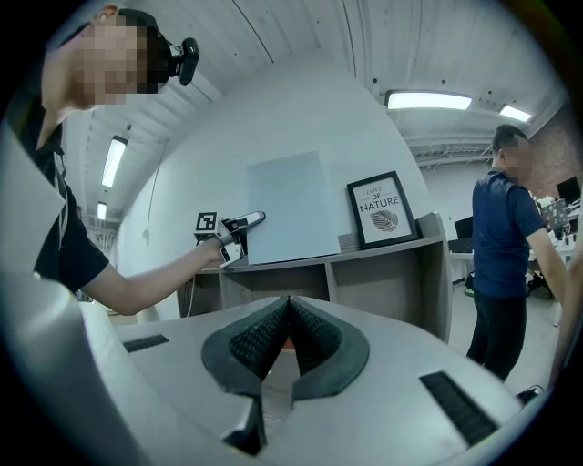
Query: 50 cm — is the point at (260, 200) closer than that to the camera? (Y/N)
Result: Y.
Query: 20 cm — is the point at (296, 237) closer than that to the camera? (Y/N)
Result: N.
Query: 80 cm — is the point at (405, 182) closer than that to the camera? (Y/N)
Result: Y.
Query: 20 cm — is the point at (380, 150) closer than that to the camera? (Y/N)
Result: N.
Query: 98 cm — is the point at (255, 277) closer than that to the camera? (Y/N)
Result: Y.
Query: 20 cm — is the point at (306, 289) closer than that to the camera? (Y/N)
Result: N.
